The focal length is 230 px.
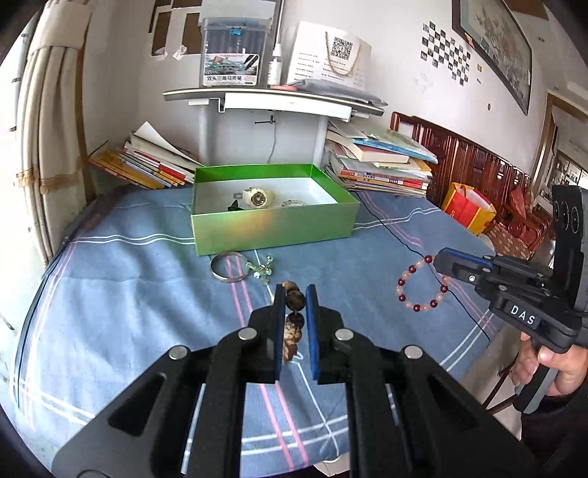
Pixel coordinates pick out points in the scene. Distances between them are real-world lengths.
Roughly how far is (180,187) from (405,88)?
2.855 ft

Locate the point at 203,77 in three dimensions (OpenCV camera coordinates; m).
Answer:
(-0.198, -0.342, 0.379)

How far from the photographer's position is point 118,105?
42.0 centimetres

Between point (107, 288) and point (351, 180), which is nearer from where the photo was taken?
point (107, 288)

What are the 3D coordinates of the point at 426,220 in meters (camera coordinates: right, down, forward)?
(0.347, -0.036, 0.518)

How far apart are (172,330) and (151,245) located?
0.17 meters

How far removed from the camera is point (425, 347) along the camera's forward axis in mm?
229

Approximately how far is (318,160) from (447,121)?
2.543 feet

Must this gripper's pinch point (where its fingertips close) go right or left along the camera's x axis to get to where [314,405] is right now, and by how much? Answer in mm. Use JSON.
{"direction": "right", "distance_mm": 20}

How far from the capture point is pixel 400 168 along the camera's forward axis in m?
0.56

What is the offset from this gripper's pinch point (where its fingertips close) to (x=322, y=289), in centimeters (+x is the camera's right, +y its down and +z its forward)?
(4.0, 4.2, 17.3)

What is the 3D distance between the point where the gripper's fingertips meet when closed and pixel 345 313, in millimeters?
170

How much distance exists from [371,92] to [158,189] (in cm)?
74.6

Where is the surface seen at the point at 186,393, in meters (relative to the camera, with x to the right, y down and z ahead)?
(-0.032, 0.047, 0.049)

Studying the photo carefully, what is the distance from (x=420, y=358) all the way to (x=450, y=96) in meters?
1.23

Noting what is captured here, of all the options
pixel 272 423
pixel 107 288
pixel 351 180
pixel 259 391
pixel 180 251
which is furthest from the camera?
pixel 351 180

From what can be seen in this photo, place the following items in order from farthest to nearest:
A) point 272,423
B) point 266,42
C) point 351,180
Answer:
point 351,180, point 266,42, point 272,423

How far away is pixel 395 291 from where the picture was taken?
310mm

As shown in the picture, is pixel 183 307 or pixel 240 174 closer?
pixel 183 307

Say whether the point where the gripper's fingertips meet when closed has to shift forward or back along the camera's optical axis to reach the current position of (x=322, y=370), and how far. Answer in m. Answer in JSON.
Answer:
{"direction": "back", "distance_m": 0.070}

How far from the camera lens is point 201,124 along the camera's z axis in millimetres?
505

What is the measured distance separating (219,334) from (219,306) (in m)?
0.04

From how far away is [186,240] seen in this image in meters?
0.35

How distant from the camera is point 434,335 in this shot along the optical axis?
0.24 metres

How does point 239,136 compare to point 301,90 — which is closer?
point 301,90

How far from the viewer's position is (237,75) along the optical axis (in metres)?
0.40

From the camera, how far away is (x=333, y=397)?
0.18 metres
